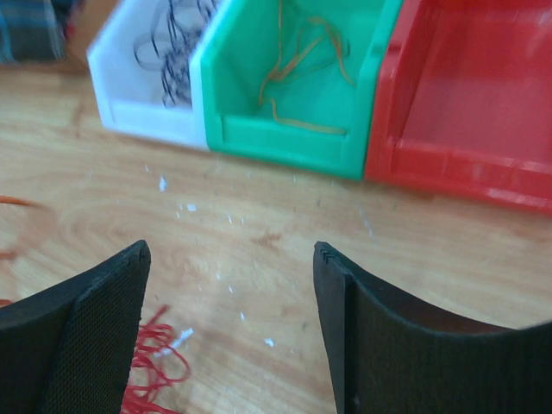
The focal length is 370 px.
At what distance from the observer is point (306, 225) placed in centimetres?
26.9

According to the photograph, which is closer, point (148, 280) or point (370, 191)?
point (370, 191)

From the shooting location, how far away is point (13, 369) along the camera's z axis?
58mm

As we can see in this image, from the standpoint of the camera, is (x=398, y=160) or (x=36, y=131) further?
(x=36, y=131)

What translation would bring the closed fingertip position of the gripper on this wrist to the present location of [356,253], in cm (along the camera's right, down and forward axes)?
(7.1, 1.2, 10.4)

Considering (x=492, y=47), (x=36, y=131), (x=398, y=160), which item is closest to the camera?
(x=398, y=160)

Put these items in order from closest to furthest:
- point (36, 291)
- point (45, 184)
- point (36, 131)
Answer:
1. point (36, 291)
2. point (45, 184)
3. point (36, 131)

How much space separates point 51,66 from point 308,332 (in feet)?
1.479

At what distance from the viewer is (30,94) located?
1.469ft

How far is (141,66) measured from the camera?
0.340 m

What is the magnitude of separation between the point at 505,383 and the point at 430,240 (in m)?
0.207

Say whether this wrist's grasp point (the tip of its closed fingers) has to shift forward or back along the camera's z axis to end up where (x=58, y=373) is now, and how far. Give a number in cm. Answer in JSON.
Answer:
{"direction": "back", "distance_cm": 7.5}

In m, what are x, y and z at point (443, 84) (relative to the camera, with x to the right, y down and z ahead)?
(0.123, -0.090, 0.281)

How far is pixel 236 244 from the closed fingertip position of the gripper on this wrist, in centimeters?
13.2

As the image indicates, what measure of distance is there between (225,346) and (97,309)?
0.173 meters

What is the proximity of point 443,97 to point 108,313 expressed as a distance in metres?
0.267

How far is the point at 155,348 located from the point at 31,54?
325mm

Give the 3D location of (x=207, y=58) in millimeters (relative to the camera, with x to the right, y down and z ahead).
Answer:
(-48, -104, 254)

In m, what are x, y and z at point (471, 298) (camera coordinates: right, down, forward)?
(0.112, 0.053, 0.223)

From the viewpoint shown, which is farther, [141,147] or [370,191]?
[141,147]

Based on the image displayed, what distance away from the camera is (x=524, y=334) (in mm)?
43

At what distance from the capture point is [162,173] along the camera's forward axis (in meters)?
0.329

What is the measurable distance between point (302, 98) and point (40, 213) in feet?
0.918

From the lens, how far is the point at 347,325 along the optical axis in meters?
0.102

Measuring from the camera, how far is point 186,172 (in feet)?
1.055

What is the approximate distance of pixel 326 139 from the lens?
0.790ft

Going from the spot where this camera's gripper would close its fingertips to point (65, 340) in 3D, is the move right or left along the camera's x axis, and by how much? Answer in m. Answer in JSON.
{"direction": "left", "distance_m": 0.027}
